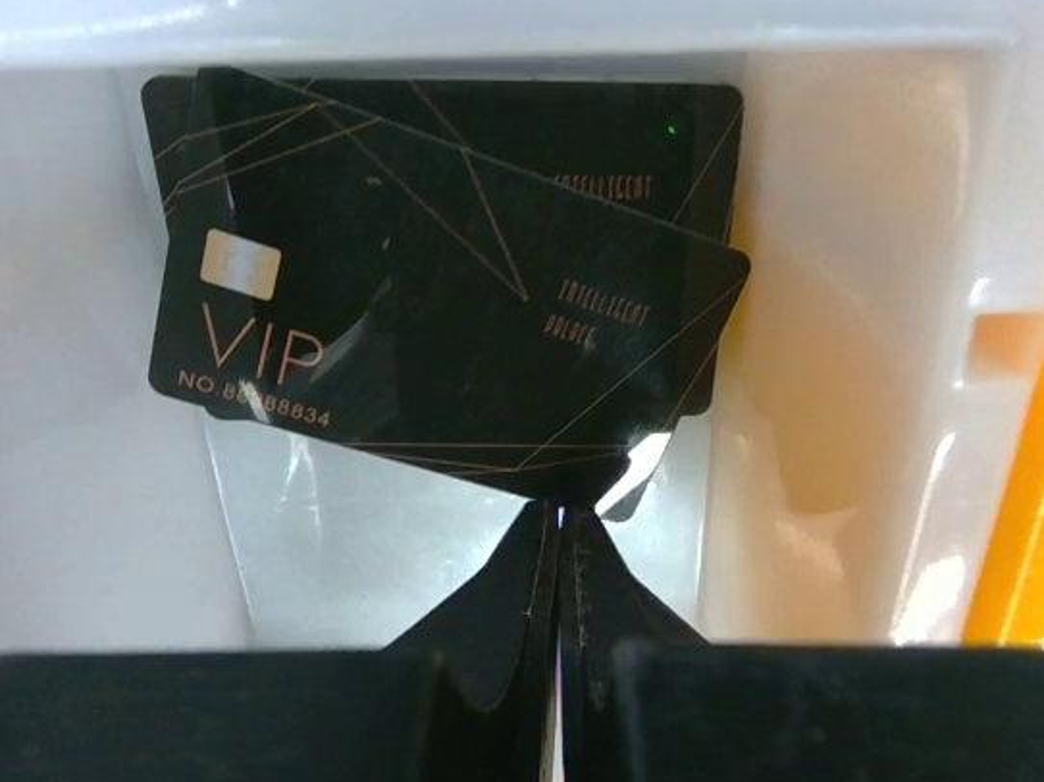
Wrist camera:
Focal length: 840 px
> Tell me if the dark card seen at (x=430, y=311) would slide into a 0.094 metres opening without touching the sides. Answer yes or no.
Yes.
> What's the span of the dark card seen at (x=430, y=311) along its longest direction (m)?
0.085 metres.
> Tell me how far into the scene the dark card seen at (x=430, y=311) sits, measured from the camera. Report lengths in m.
0.132 metres.
